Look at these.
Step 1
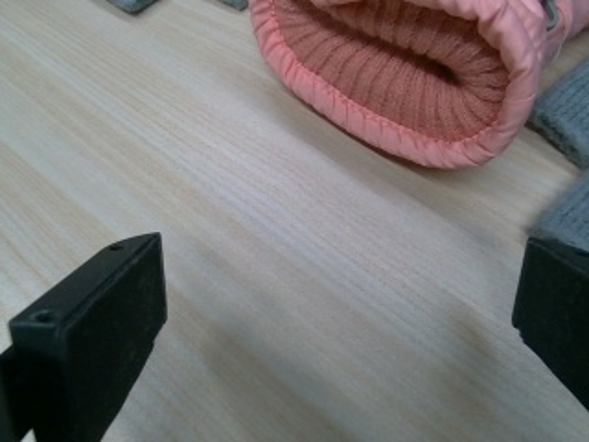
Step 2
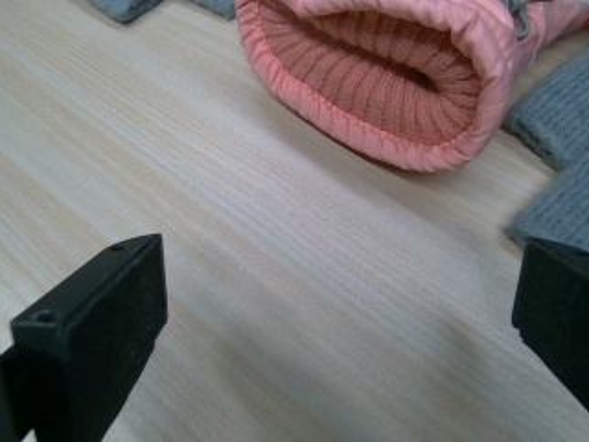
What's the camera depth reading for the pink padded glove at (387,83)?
roughly 0.123 m

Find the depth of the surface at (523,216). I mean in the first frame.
roughly 0.124 m

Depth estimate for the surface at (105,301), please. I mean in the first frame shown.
roughly 0.065 m

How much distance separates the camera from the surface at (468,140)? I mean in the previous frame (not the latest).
roughly 0.113 m

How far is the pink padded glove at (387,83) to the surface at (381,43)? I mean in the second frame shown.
roughly 0.013 m

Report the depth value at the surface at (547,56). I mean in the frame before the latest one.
roughly 0.119 m

